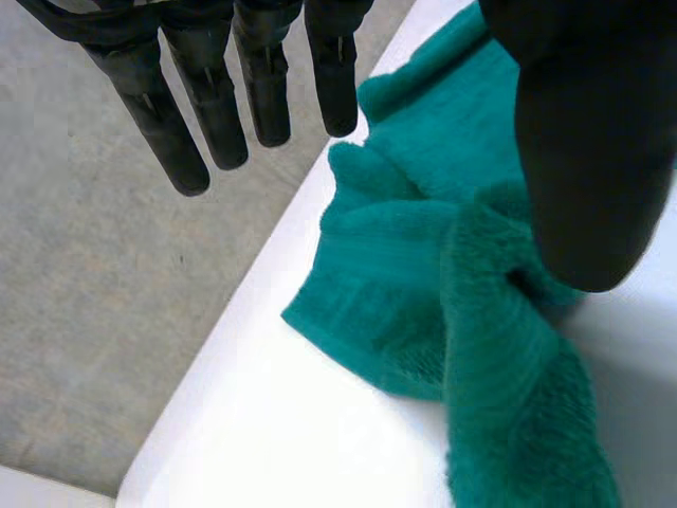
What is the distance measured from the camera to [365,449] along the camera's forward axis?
238mm

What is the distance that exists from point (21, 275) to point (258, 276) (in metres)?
0.320

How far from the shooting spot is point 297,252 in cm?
52.6

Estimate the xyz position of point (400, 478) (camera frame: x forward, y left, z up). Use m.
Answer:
(0.208, -0.031, -0.111)

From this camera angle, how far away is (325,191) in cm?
57.5

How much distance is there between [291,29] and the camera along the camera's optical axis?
703 mm

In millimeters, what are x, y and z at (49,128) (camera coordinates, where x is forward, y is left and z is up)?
(567, 400, 178)

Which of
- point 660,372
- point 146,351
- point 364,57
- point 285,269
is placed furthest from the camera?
point 364,57

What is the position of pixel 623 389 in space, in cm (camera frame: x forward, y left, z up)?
(15.1, -10.4, -4.9)

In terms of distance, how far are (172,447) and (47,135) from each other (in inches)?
17.76

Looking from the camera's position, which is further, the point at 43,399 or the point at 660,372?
the point at 43,399

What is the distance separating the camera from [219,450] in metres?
0.389

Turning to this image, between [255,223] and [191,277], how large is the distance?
135mm

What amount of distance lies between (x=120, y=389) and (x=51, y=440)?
108 mm

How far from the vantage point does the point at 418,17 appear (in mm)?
707

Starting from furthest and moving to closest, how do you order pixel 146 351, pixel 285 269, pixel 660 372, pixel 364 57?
pixel 364 57 > pixel 146 351 > pixel 285 269 > pixel 660 372

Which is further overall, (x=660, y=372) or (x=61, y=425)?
(x=61, y=425)

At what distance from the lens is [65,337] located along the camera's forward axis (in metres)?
0.590

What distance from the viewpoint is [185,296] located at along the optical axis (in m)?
0.657

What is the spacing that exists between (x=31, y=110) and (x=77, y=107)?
5.5cm

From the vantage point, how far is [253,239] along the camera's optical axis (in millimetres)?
697

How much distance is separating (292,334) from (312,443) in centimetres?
13.2

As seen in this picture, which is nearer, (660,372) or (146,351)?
(660,372)
